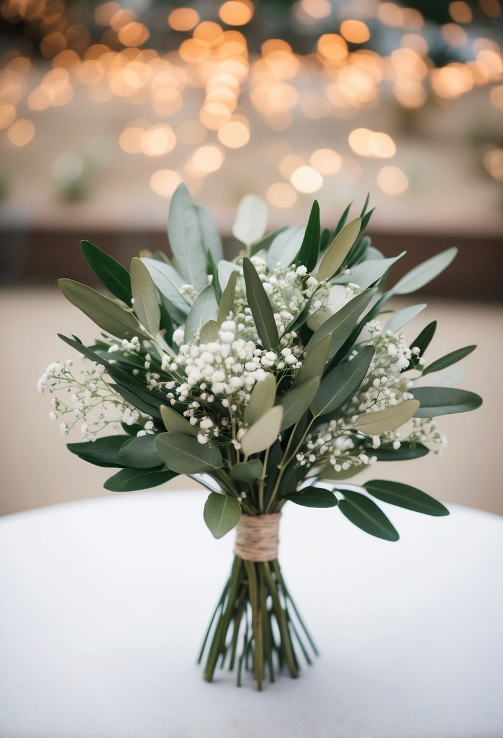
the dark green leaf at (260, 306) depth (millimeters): 602
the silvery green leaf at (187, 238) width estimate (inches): 1
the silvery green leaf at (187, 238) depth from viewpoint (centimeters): 70
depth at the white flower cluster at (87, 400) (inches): 25
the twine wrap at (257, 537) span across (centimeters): 3
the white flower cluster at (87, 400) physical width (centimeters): 8
